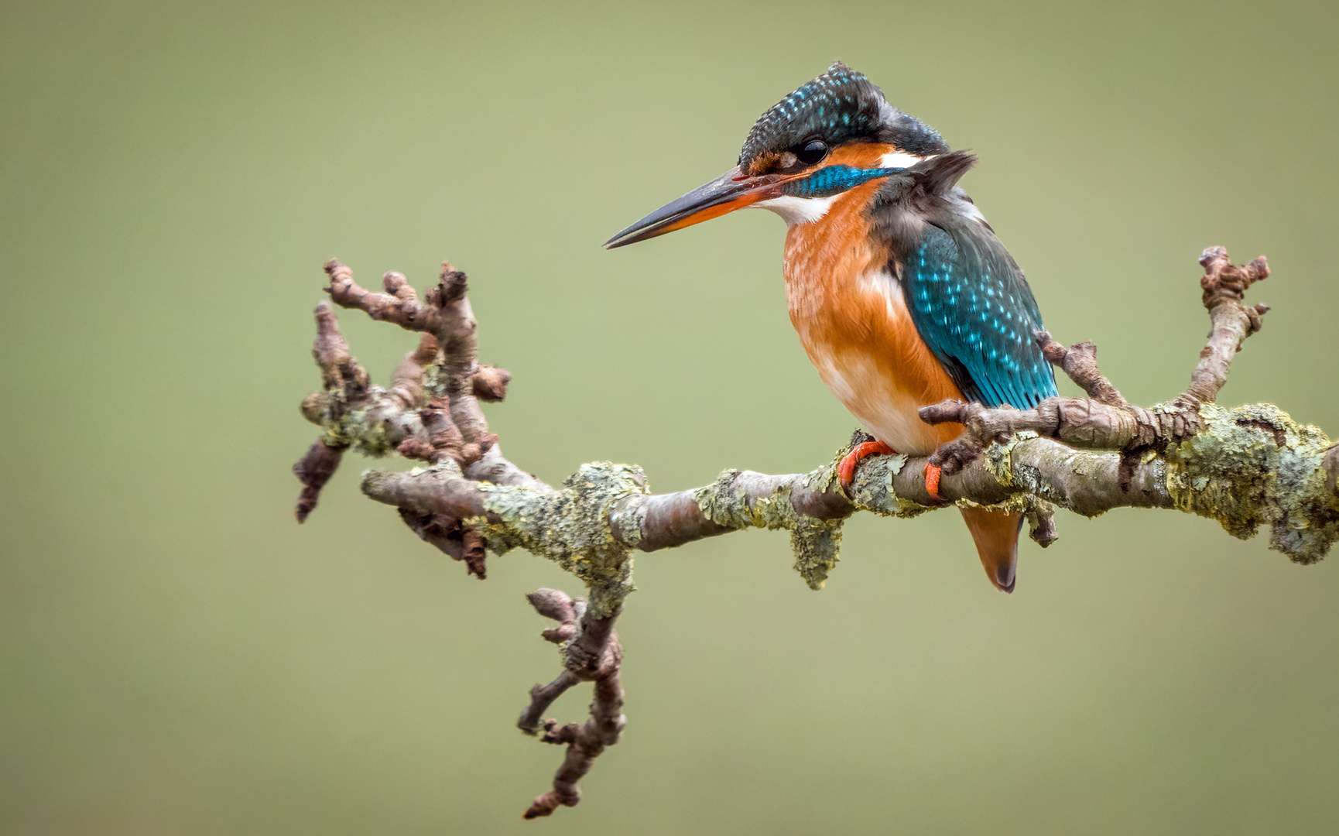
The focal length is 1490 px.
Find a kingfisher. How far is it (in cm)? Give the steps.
Location: (887, 275)
Edges: (782, 102), (1011, 588)
Size in the image = sqrt((1011 - 782)^2 + (588 - 102)^2) = 537 px
True size ≈ 12.2 cm
Distance = focal length * true size / size in the image = 1490 * 12.2 / 537 = 33.9 cm
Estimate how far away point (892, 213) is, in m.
0.336
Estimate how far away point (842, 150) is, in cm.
34.1
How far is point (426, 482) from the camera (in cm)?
36.7
